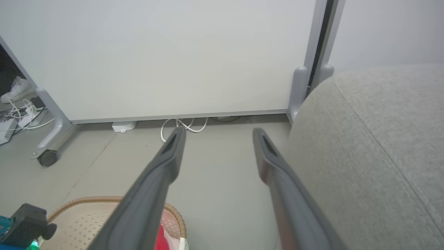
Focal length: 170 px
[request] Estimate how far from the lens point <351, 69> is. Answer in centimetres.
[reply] approximately 52.2 cm
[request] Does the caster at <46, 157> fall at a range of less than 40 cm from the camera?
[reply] no
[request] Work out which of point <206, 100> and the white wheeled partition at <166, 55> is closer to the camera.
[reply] the white wheeled partition at <166, 55>
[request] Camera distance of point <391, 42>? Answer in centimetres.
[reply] approximately 45.9 cm
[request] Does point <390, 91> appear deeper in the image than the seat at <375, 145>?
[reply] yes
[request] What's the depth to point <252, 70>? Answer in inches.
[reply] approximately 21.3 in
